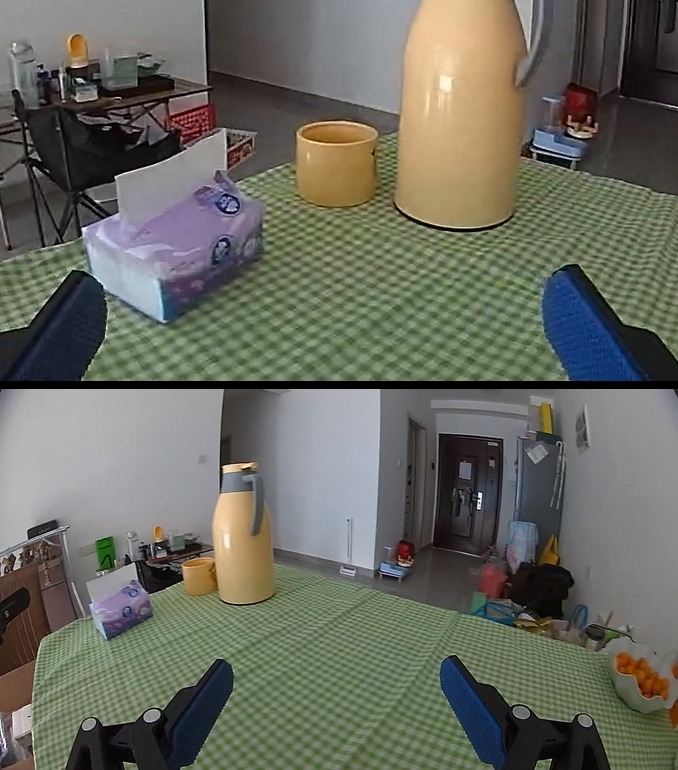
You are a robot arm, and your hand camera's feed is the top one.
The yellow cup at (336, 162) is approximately 9.2cm in width.
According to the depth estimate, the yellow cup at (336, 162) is 59.5cm from the camera.
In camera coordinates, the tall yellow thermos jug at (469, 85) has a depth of 51.1cm.
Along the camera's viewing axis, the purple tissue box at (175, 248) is 39.9cm out.
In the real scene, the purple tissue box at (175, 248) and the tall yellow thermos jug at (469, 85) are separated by 30.8cm, point to point.
